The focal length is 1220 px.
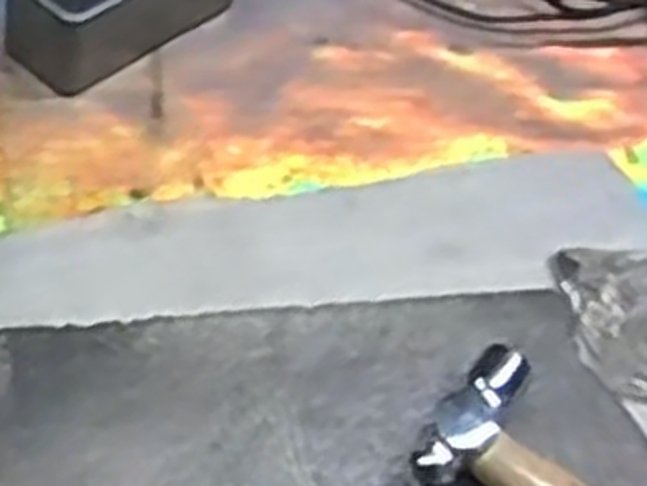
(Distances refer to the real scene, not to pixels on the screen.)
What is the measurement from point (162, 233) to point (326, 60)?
163 millimetres

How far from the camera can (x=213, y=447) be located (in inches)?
16.43

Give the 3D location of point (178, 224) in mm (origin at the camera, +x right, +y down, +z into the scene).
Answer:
(-64, -8, 540)

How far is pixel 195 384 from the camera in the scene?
0.430m

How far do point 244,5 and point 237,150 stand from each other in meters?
0.121

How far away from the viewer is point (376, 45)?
660 millimetres

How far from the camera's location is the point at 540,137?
0.642 meters

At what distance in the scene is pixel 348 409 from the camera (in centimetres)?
43.6

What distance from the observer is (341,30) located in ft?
2.179

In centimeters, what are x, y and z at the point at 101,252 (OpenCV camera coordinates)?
(-9.6, 0.5, 52.4)

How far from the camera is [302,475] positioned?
16.39 inches

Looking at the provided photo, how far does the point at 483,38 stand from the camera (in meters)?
0.677

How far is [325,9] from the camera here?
2.208 ft

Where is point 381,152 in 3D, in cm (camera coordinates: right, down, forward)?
(2.7, -4.5, 61.2)

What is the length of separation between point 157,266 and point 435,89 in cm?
19.8

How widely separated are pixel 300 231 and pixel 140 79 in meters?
0.124
